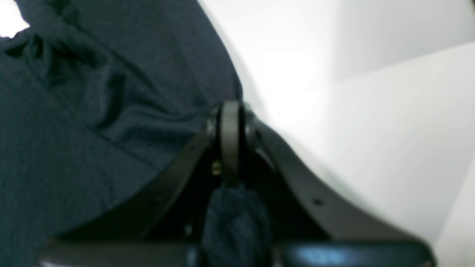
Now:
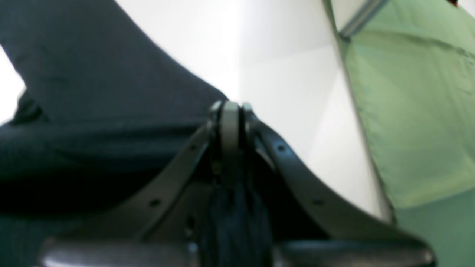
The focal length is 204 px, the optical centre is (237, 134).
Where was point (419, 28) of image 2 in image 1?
out of view
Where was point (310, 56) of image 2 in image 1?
[465, 55]
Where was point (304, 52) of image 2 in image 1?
[456, 46]
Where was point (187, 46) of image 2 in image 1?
[249, 43]
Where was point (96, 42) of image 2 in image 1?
[112, 49]
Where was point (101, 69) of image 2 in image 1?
[120, 97]
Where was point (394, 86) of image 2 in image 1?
out of view
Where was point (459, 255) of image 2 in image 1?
out of view
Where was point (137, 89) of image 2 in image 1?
[170, 132]
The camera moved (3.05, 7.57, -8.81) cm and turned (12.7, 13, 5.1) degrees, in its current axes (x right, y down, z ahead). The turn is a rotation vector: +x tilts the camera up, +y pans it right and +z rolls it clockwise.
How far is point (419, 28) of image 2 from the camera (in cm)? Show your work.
Match in image 1: out of view, so can't triangulate
Estimated depth ≈ 38.3 cm
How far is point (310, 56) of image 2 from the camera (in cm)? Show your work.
Match in image 1: (465, 55)
Lens distortion: too large to triangulate
Estimated depth ≈ 29.5 cm
